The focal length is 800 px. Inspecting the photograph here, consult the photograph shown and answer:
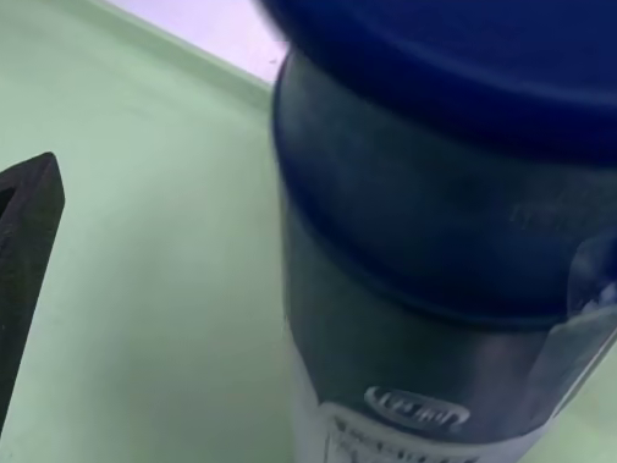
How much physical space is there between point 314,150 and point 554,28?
25mm

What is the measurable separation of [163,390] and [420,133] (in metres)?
0.179

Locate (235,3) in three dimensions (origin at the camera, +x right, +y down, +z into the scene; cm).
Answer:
(-2.8, -8.6, 29.5)

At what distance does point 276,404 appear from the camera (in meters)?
0.216

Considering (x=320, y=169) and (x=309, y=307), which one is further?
(x=309, y=307)

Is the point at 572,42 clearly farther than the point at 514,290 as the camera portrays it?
No

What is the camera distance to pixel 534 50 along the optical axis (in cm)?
4.8

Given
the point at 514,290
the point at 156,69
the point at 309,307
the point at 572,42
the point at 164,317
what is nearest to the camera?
the point at 572,42

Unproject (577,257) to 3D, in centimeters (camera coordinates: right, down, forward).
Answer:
(2.2, 0.2, 6.4)

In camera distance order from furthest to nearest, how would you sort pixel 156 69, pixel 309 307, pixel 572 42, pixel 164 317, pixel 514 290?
pixel 156 69 → pixel 164 317 → pixel 309 307 → pixel 514 290 → pixel 572 42

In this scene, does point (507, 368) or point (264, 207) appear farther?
point (264, 207)

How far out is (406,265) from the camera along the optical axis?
7.0 cm

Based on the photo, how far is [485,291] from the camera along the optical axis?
2.73 inches

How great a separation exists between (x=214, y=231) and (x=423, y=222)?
0.599ft

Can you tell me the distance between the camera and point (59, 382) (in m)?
0.220

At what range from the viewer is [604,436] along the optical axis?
210 millimetres

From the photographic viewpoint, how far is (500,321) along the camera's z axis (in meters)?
0.073

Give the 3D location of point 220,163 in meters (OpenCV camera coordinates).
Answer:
(-0.028, -0.022, 0.255)

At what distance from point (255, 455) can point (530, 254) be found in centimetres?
15.9

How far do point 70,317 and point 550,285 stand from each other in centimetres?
18.7

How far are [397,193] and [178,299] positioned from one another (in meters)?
0.176

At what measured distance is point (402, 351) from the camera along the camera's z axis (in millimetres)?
85

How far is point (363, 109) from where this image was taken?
55mm
